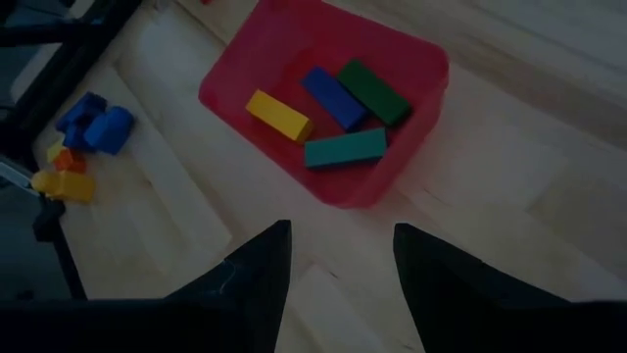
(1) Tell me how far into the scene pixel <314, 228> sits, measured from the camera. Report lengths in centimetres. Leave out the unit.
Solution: 28.1
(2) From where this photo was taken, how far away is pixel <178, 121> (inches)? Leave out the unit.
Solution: 15.3
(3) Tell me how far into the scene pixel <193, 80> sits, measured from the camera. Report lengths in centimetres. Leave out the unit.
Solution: 39.7
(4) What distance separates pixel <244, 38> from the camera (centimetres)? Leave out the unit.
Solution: 29.0
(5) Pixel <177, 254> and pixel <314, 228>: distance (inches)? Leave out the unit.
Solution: 6.3
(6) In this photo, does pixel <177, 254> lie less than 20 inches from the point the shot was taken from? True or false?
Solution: True.
